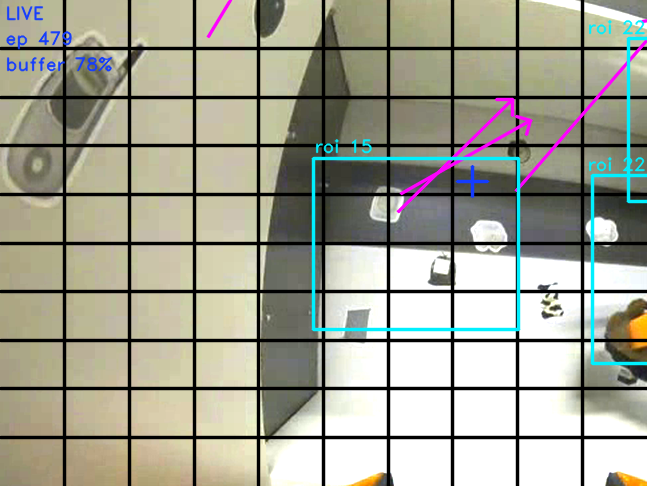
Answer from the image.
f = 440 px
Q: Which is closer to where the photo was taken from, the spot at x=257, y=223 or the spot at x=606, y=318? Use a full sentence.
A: The spot at x=257, y=223 and the spot at x=606, y=318 differ in depth, and the closer of them is the spot at x=257, y=223.
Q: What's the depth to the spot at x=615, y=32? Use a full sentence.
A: The photo places the spot at x=615, y=32 at a depth of 295 mm.
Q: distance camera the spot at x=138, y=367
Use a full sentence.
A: The camera is separated from the spot at x=138, y=367 by 129 mm.
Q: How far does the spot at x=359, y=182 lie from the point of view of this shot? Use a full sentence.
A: The distance between the lens and the spot at x=359, y=182 is 516 mm.
